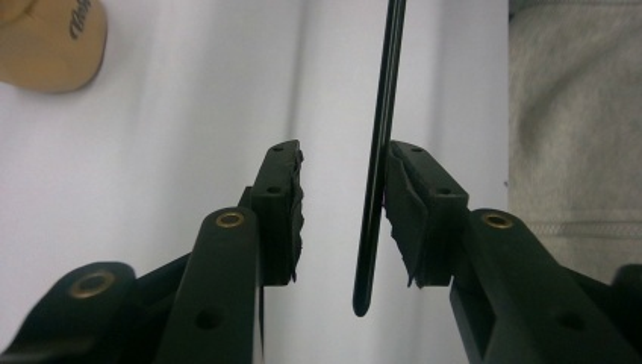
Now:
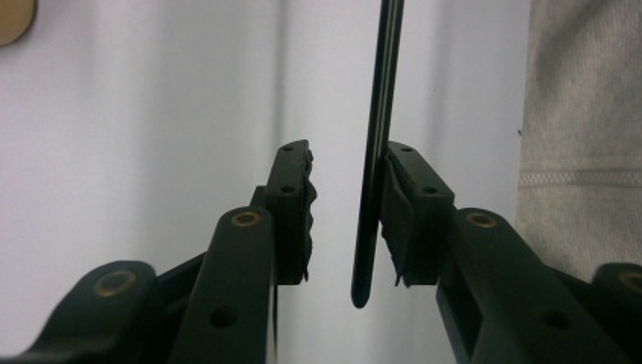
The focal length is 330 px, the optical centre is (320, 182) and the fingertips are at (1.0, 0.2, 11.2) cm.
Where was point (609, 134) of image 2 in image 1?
[587, 190]
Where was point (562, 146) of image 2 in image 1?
[547, 200]
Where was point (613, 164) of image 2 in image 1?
[593, 217]
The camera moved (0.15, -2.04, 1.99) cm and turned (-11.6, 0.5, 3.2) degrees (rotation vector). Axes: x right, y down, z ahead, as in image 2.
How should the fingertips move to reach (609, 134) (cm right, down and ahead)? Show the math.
Same point in image 1: (587, 190)
Lens distortion: small
Without the rotation = (587, 190) rotated by (11.6, -0.5, -3.2) degrees = (586, 108)
Parallax in y = 108 - 134 = -26 px
Pixels from centre = 108 - 182 = -74 px
Depth = (focal length * move down - pixels from centre * move ahead) / parallax = (330 * (-2.04) - (-74) * 1.99) / (-26) = (-673.2 - (-147.26)) / (-26) = -525.94 / (-26) = 20.2 cm
Right of the camera: about 17.9 cm
Down from the camera: about -3.0 cm
From the fingertips = (right, down, depth) - fingertips = (17.9, -3.0, 20.2) - (1.0, 0.2, 11.2) = (16.9, -3.2, 9.0) cm
Would the fingertips close on that exact spot? no
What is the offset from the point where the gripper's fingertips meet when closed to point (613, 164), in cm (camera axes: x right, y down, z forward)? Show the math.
Same point in image 1: (593, 217)
Lens distortion: small
Without the rotation = (593, 217) rotated by (11.6, -0.5, -3.2) degrees = (589, 135)
Parallax in y = 135 - 164 = -29 px
Pixels from centre = 135 - 182 = -47 px
Depth = (focal length * move down - pixels from centre * move ahead) / parallax = (330 * (-2.04) - (-47) * 1.99) / (-29) = (-673.2 - (-93.53)) / (-29) = -579.67 / (-29) = 20.0 cm
Right of the camera: about 18.0 cm
Down from the camera: about -1.1 cm
From the fingertips = (right, down, depth) - fingertips = (18.0, -1.1, 20.0) - (1.0, 0.2, 11.2) = (17.0, -1.3, 8.8) cm
Would the fingertips close on that exact spot? no
